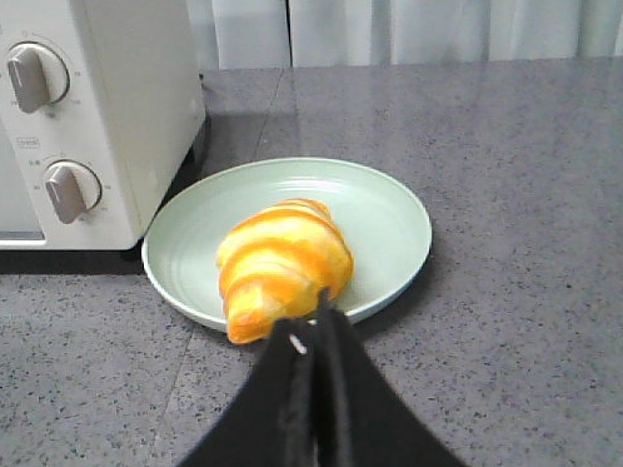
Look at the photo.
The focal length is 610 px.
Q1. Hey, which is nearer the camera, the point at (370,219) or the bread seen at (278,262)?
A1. the bread seen at (278,262)

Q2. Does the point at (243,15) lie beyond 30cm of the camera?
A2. yes

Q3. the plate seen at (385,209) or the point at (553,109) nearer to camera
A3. the plate seen at (385,209)

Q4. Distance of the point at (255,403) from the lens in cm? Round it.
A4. 8cm

